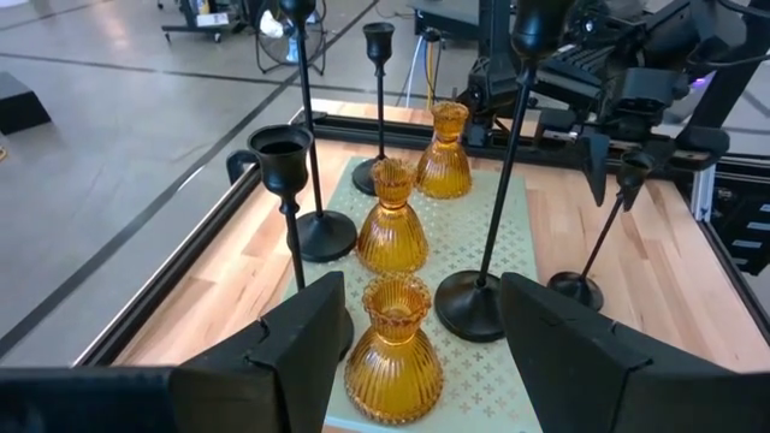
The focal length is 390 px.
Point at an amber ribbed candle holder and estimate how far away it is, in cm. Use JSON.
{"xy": [394, 374], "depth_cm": 26.9}
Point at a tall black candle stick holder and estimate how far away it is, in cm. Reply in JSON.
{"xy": [282, 142], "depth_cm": 20.2}
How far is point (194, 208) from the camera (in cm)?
196.4
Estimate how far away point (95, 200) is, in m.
1.995
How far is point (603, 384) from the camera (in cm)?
6.3
